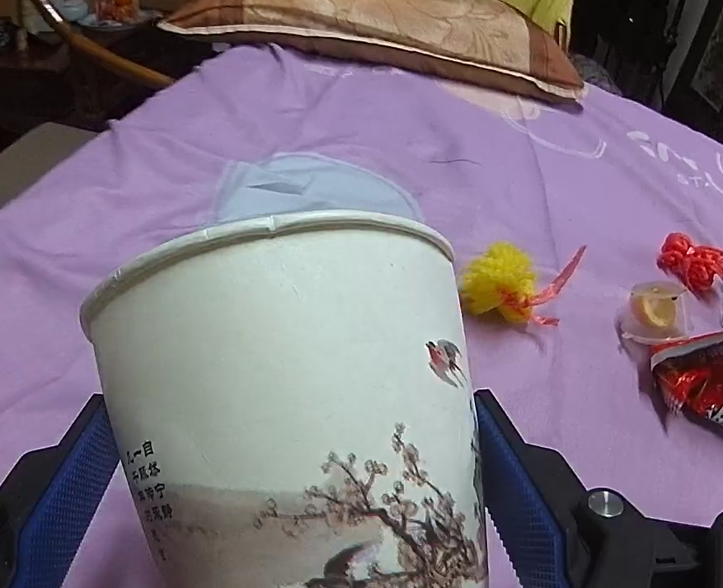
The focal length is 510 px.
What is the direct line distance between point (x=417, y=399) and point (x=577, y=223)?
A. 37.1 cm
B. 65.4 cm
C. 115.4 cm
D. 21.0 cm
A
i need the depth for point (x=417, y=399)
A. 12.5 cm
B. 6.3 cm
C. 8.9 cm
C
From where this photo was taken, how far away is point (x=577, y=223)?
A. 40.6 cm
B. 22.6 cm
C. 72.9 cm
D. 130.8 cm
A
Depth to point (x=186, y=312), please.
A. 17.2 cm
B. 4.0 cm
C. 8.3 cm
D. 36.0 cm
C
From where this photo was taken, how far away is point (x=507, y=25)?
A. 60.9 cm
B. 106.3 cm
A
